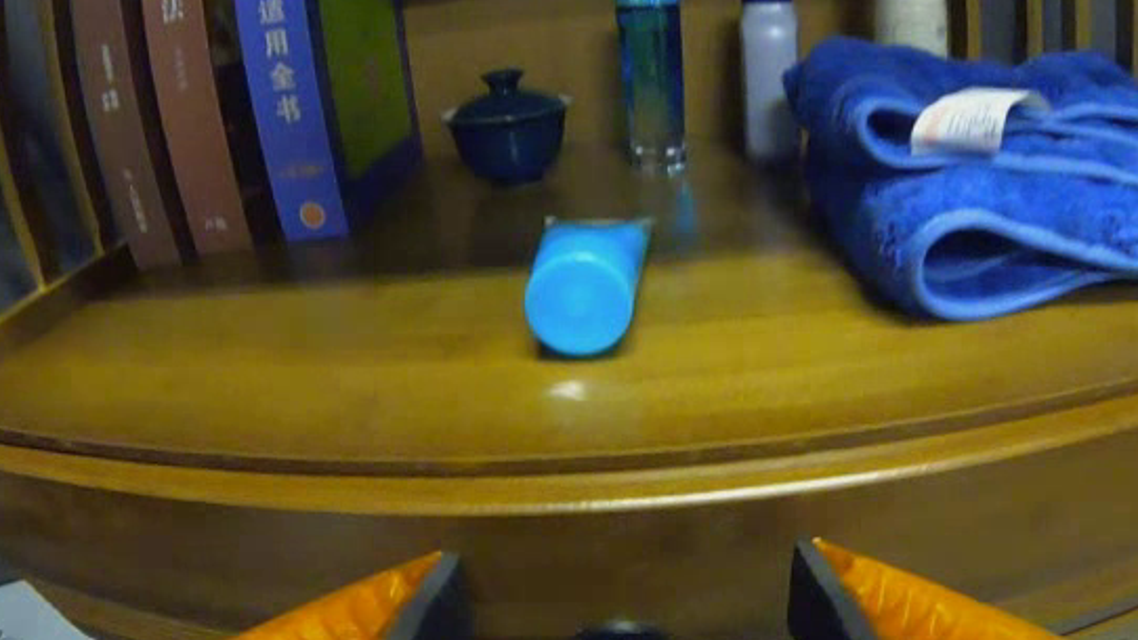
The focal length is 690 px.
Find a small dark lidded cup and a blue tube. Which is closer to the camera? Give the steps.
Small dark lidded cup: pixel (509, 126), depth: about 34.7 cm
Blue tube: pixel (586, 282), depth: about 18.4 cm
Depths: 18.4 < 34.7
Answer: blue tube
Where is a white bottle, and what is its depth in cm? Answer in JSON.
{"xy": [767, 55], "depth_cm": 35.0}
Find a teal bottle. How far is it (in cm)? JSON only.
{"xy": [645, 51], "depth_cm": 35.4}
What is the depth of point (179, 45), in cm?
26.6
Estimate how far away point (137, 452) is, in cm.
15.4
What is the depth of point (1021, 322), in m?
0.185
